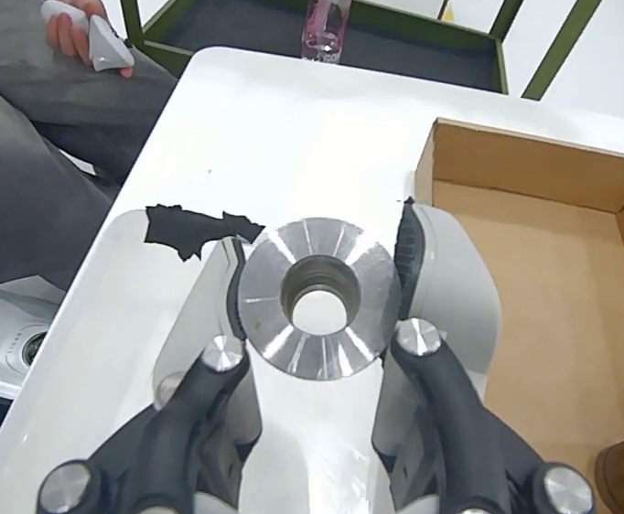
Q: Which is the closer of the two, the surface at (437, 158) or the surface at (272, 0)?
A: The surface at (437, 158) and the surface at (272, 0) differ in depth, and the closer of them is the surface at (437, 158).
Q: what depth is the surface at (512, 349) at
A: Looking through the camera, the surface at (512, 349) is about 12.9in away.
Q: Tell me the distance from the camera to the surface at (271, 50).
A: The estimated depth of the surface at (271, 50) from the camera is 33.6in.
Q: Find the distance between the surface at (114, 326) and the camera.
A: Measured from the camera, the surface at (114, 326) is 11.3in away.
